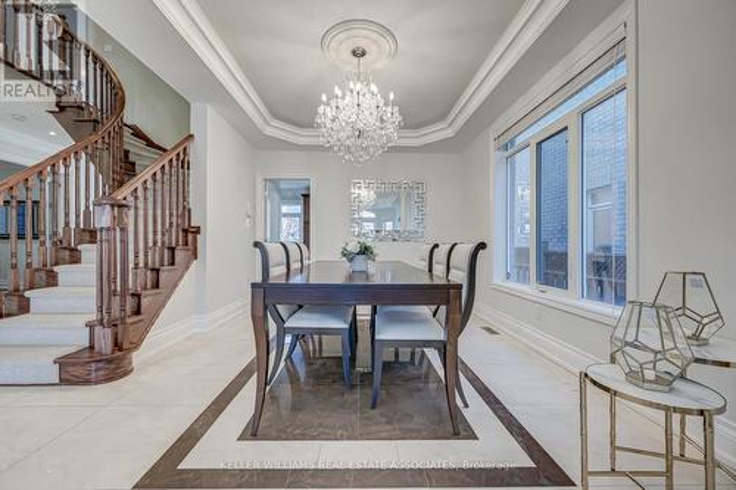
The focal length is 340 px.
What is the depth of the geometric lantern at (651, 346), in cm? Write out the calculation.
Endpoints: (651, 302), (651, 390)
Actual size ≈ 30.0 cm
Size in pixels = 390 - 302 = 88 px
Distance from the camera = focal length × actual size / size in pixels = 340 × 30.0 / 88 = 115.9 cm
